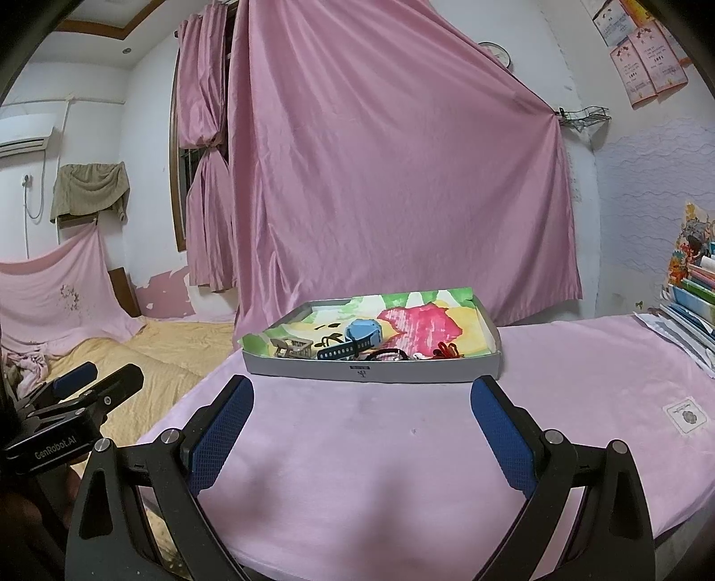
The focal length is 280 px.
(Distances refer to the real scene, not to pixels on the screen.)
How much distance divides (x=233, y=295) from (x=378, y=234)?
101.8 cm

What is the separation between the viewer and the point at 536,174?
922 millimetres

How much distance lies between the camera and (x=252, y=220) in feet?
3.901

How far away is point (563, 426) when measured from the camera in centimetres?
19.3

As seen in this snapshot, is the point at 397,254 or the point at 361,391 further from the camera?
the point at 397,254

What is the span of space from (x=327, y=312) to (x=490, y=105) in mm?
1133

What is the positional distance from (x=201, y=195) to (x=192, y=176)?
256 millimetres

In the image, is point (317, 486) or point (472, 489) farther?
point (317, 486)

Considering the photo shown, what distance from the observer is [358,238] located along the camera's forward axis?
3.785ft

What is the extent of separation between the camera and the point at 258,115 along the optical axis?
3.416 ft

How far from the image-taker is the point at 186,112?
1.192 m

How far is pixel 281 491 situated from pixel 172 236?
2.048 meters

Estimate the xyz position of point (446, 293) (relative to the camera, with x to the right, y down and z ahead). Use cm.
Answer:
(17.4, -1.6, 53.1)

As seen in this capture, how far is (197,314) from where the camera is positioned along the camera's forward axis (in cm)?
175.2

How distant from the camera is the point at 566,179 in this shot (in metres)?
0.904

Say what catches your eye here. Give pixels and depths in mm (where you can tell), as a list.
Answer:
- small white tag (686, 416)
- pink tablecloth (402, 447): 225 mm
- blue watch (360, 333)
- dark bracelet (387, 354)
- shallow grey box tray (371, 372): 333 mm

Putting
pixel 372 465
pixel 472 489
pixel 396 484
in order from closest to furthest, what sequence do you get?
1. pixel 472 489
2. pixel 396 484
3. pixel 372 465

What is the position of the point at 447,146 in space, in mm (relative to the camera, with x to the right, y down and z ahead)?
(374, -658, 992)
